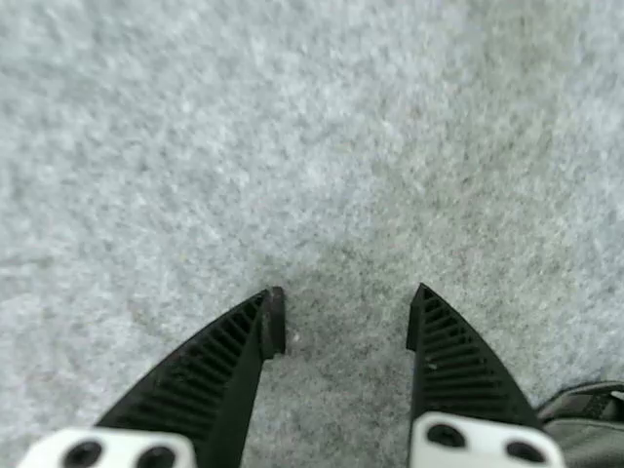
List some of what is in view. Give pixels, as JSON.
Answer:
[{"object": "olive shirt", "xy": [585, 418]}]

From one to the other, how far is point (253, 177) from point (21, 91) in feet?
0.185

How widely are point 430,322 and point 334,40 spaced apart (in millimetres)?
75

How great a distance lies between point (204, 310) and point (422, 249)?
6.5 cm

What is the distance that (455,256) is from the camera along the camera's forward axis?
0.440 feet

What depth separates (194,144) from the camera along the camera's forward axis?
4.40 inches

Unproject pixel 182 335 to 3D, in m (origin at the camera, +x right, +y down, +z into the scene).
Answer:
(-0.032, 0.029, 0.122)

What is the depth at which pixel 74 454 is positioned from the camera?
0.071m

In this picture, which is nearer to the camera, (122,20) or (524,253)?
(122,20)

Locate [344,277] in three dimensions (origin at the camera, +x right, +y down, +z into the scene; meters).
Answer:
(0.013, 0.014, 0.128)

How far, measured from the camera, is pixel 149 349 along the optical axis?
0.397 ft

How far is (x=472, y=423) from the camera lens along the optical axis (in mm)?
75

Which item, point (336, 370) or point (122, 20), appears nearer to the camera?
point (122, 20)

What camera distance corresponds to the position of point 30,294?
112mm

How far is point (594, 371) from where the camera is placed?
0.155 metres

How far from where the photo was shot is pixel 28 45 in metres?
0.100

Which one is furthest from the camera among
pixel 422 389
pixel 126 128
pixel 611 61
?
pixel 611 61

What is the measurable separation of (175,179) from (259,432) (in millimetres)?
79
